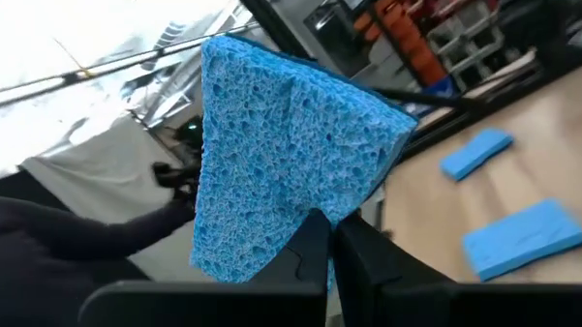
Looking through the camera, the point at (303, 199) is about 0.10 meters away.
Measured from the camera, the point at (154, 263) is 2.14 meters away.
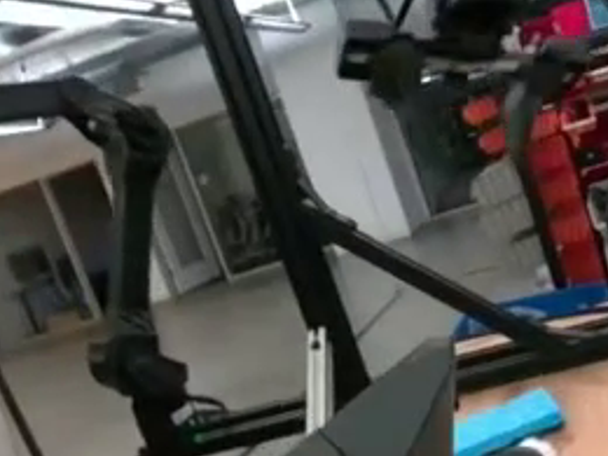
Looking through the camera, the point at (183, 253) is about 5.30 meters away.
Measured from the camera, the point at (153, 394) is 0.90 meters away.
